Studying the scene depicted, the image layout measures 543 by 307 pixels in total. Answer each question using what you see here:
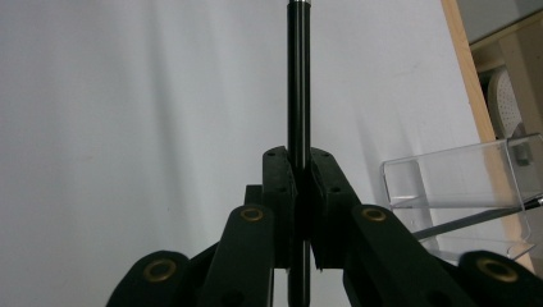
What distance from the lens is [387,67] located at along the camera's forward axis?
0.298 meters

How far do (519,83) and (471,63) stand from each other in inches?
39.69

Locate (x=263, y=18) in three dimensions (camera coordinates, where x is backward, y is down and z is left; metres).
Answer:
(-0.231, -0.112, 0.006)

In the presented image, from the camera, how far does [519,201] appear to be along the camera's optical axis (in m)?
0.174

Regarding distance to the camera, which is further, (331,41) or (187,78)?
(331,41)

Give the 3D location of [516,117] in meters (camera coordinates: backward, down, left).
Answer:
(-1.545, -0.203, -1.376)

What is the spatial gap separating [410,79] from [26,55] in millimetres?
335

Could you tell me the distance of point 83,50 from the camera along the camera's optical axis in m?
0.164

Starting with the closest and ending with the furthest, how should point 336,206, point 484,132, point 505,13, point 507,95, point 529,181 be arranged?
1. point 336,206
2. point 529,181
3. point 484,132
4. point 505,13
5. point 507,95

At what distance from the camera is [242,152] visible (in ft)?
0.658

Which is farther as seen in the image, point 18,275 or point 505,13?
point 505,13

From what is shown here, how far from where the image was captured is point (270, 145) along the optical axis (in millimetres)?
213

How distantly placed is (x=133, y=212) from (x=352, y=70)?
22.5 cm

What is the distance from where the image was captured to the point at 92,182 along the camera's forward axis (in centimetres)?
15.4

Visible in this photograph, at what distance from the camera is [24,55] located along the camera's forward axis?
0.150 m

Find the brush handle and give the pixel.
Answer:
[297, 77]

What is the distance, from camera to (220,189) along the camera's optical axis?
0.188m

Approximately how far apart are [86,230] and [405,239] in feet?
0.518
